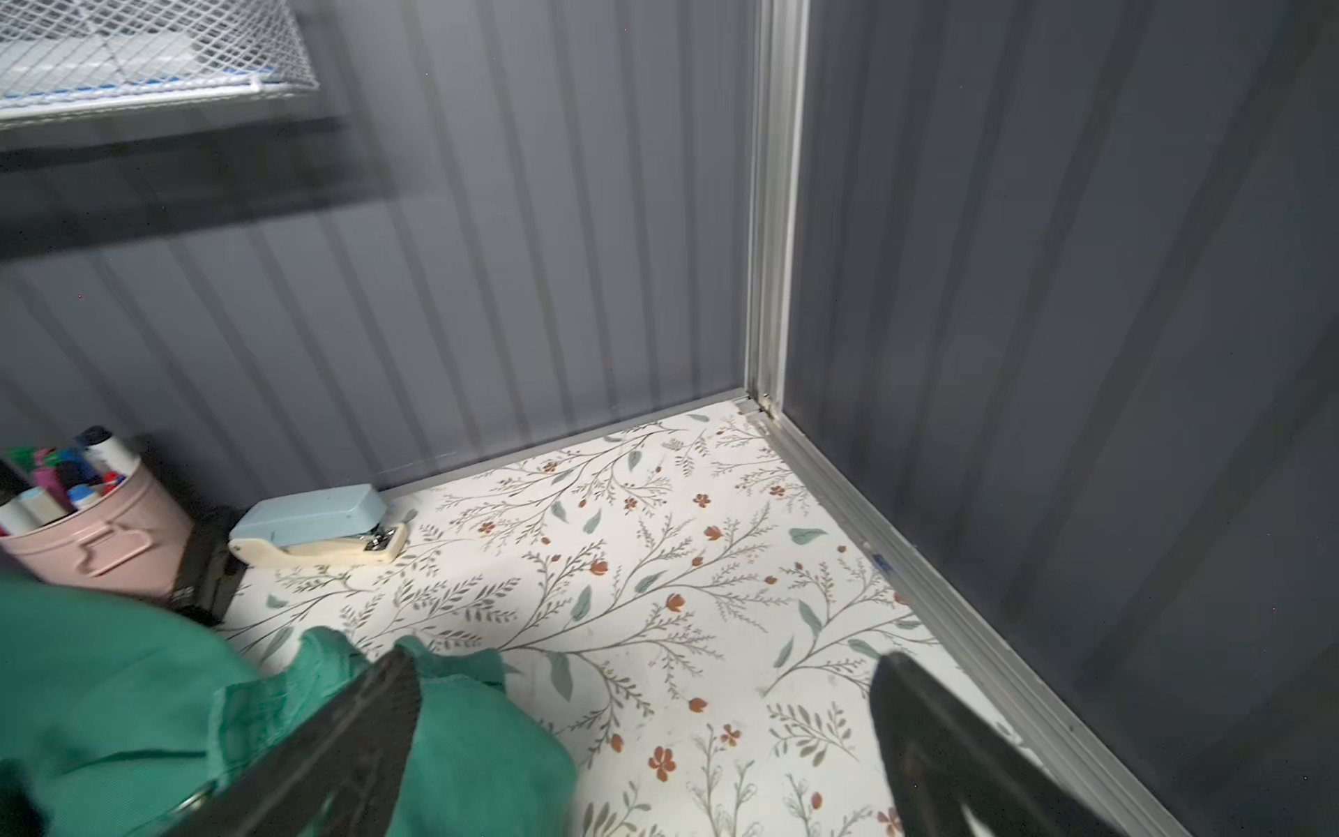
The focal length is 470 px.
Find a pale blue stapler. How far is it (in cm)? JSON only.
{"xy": [323, 527], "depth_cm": 41.7}
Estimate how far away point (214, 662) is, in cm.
34.5
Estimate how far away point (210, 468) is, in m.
0.48
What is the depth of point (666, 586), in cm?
39.3
